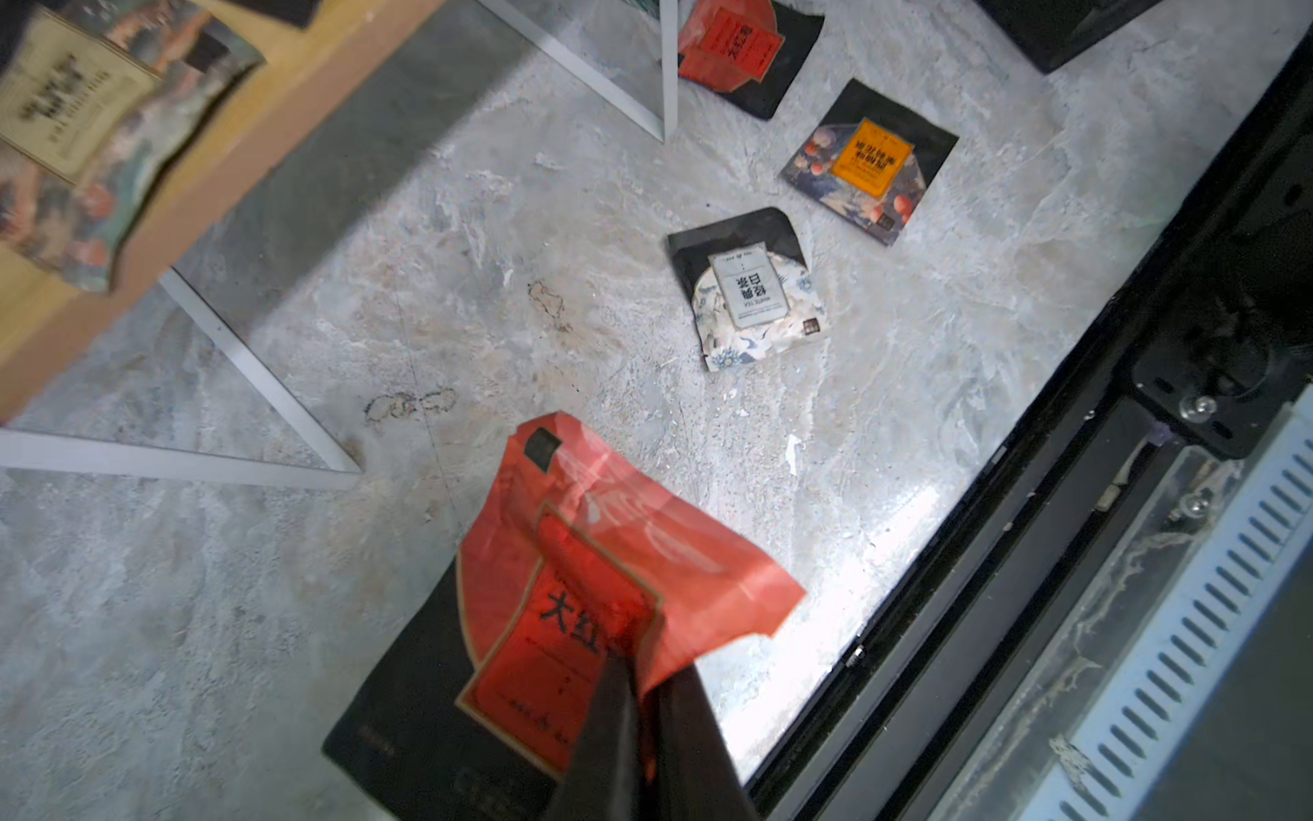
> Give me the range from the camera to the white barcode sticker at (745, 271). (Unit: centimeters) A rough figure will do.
29 centimeters
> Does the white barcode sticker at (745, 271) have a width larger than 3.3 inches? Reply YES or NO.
NO
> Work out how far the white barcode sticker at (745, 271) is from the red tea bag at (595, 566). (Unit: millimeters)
238 millimeters
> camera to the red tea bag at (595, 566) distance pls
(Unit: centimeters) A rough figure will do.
9 centimeters
